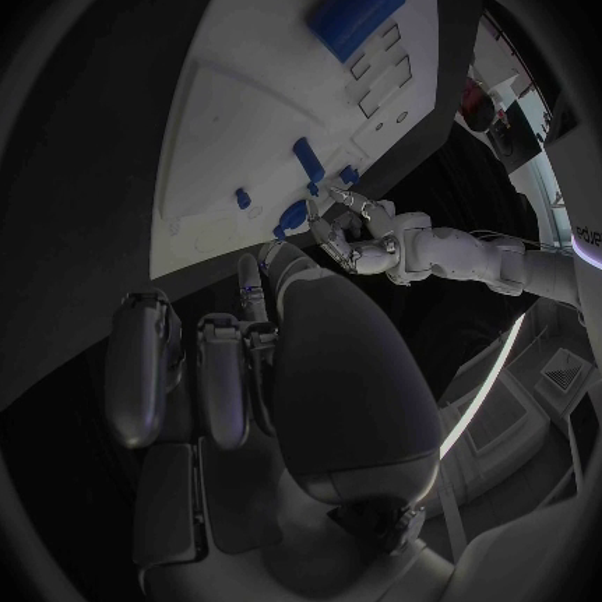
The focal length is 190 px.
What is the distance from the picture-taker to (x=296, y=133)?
14.7 cm

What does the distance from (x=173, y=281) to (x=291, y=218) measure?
208 millimetres

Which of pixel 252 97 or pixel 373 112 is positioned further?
pixel 373 112

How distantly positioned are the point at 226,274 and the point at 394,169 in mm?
521

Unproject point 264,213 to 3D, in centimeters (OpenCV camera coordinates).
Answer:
(-5.3, -10.3, 26.0)

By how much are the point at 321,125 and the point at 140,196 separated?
17.7 centimetres

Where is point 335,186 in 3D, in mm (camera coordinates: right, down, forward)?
(67, -174, 330)

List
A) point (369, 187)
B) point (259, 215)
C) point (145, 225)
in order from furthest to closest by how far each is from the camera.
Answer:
point (369, 187), point (259, 215), point (145, 225)

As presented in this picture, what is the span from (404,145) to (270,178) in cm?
37.2

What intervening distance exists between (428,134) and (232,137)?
20.26 inches

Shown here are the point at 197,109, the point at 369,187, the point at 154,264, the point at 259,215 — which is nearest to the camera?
the point at 197,109

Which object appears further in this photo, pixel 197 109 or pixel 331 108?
pixel 331 108

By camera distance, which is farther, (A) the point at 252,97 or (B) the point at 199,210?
(B) the point at 199,210

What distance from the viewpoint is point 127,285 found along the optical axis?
0.556ft

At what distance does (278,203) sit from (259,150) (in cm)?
12.1

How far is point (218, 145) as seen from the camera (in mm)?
108

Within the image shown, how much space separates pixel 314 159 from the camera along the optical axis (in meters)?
0.16

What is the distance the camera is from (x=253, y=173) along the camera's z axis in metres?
0.16

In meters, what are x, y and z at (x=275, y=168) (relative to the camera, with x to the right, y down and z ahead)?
(-0.025, -0.109, 0.173)

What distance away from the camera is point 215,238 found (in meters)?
0.23

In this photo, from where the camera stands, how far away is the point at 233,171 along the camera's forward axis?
140 millimetres

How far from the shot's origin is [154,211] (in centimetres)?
12.7

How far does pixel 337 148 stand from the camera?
0.741 feet
